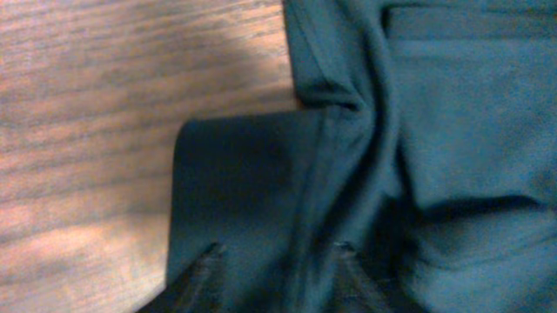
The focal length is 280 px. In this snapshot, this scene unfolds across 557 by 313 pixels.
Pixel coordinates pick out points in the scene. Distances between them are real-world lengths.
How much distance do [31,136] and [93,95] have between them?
0.032 metres

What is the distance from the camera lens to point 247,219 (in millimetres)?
134

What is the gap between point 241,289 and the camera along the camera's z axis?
0.132 meters

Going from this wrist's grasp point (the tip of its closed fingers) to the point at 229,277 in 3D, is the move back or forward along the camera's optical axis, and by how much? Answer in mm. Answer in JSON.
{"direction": "forward", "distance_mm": 36}

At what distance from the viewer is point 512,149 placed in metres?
0.156

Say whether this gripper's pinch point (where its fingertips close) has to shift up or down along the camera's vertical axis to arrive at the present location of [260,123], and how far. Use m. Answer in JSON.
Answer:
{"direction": "up", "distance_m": 0.050}

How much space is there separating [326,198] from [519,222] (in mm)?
97

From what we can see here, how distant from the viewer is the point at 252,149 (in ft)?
0.444

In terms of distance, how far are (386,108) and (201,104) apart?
0.092 metres

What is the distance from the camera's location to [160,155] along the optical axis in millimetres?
134

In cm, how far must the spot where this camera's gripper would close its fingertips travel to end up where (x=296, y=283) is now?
4.7

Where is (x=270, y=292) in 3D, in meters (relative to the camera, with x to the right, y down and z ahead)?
(-0.005, 0.064, 0.133)

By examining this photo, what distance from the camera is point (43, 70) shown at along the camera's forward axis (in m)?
0.128

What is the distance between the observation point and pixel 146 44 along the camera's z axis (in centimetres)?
13.5

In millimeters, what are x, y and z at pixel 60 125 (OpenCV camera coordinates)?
(-101, -14, 128)

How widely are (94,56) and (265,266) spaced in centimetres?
12.8

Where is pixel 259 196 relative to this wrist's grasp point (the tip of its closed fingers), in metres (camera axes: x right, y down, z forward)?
(-0.009, -0.015, 0.040)

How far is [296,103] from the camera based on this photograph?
14.4cm

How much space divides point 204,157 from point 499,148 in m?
0.159

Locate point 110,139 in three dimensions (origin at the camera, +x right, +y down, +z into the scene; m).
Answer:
(-0.080, -0.008, 0.131)

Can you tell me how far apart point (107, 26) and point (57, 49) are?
25 mm

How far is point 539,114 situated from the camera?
0.525 ft
